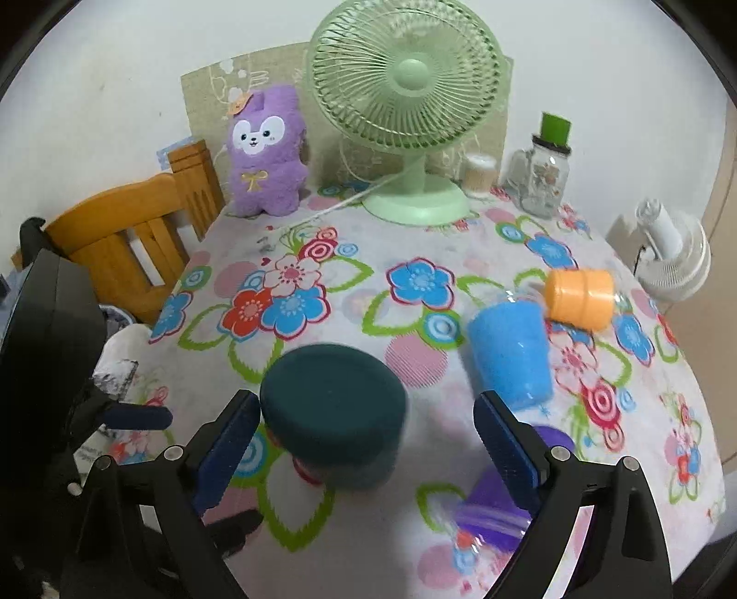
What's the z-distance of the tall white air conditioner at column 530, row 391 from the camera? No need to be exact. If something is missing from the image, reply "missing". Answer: missing
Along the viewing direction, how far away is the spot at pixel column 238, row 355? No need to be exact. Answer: 25 centimeters
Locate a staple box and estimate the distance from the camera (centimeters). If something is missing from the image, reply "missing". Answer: missing
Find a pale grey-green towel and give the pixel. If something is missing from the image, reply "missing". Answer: missing
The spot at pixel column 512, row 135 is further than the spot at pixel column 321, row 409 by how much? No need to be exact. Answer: 32 centimeters
